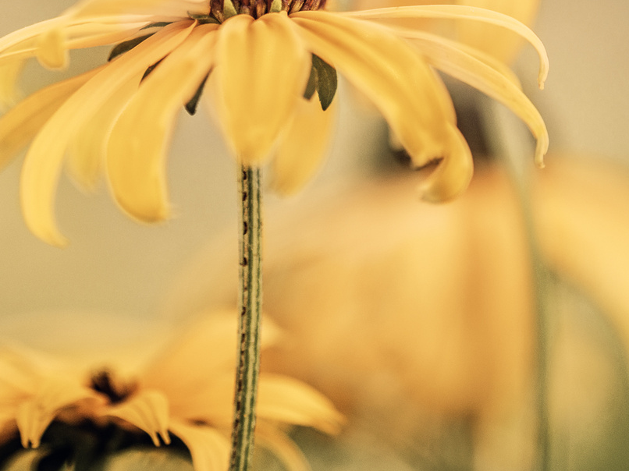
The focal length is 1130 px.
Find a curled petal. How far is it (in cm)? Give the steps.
Pixel: (79, 118)
Edge pixels: (22, 212), (183, 20)
Span in the image = sqrt((183 - 22)**2 + (212 - 20)**2) = 251 px
Actual span ~ 2.7 cm
Distance = focal length * actual span / span in the image = 1130 * 2.7 / 251 = 12.2 cm
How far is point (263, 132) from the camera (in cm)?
10.7
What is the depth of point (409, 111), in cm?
11.2
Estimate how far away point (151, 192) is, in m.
0.109
